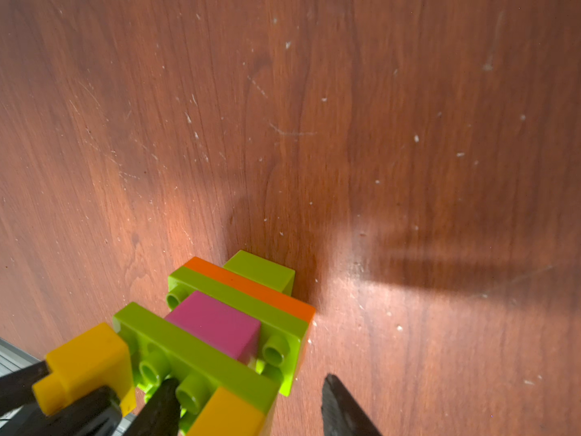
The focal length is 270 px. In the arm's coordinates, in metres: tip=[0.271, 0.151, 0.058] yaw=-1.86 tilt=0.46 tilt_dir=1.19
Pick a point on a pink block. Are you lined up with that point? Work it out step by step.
Pink block: pixel (227, 329)
Going straight down, the gripper lands at: (269, 366)
Offset right in the image: about -0.013 m
Offset up in the image: about 0.018 m
Image right, in the arm's axes = (cos(yaw), sin(yaw)) = (cos(-1.86), sin(-1.86)) = (-0.285, -0.958)
Image up, in the arm's axes = (-sin(yaw), cos(yaw)) = (0.958, -0.285)
Move = offset right * image right + offset up * image up = -0.013 * (-0.285, -0.958) + 0.018 * (0.958, -0.285) = (0.021, 0.007) m
Target = tip + move = (0.271, 0.151) + (0.021, 0.007) = (0.292, 0.158) m
Length of the move = sqrt(0.021^2 + 0.007^2) = 0.022 m
Lined up (within 0.02 m)? 0.022 >= 0.02, so no
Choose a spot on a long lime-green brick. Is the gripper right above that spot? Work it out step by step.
Long lime-green brick: pixel (144, 329)
Going straight down, the gripper lands at: (269, 366)
Offset right in the image: about -0.036 m
Offset up in the image: about 0.020 m
Image right, in the arm's axes = (cos(yaw), sin(yaw)) = (cos(-1.86), sin(-1.86)) = (-0.285, -0.958)
Image up, in the arm's axes = (-sin(yaw), cos(yaw)) = (0.958, -0.285)
Move = offset right * image right + offset up * image up = -0.036 * (-0.285, -0.958) + 0.020 * (0.958, -0.285) = (0.029, 0.029) m
Target = tip + move = (0.271, 0.151) + (0.029, 0.029) = (0.300, 0.180) m
Length of the move = sqrt(0.029^2 + 0.029^2) = 0.041 m
Lined up (within 0.02 m)? 0.041 >= 0.02, so no
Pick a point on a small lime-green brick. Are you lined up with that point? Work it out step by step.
Small lime-green brick: pixel (251, 267)
Going straight down, the gripper lands at: (269, 366)
Offset right in the image: about -0.024 m
Offset up in the image: about 0.019 m
Image right, in the arm's axes = (cos(yaw), sin(yaw)) = (cos(-1.86), sin(-1.86)) = (-0.285, -0.958)
Image up, in the arm's axes = (-sin(yaw), cos(yaw)) = (0.958, -0.285)
Move = offset right * image right + offset up * image up = -0.024 * (-0.285, -0.958) + 0.019 * (0.958, -0.285) = (0.025, 0.018) m
Target = tip + move = (0.271, 0.151) + (0.025, 0.018) = (0.296, 0.169) m
Length of the move = sqrt(0.025^2 + 0.018^2) = 0.031 m
Lined up (within 0.02 m)? 0.031 >= 0.02, so no
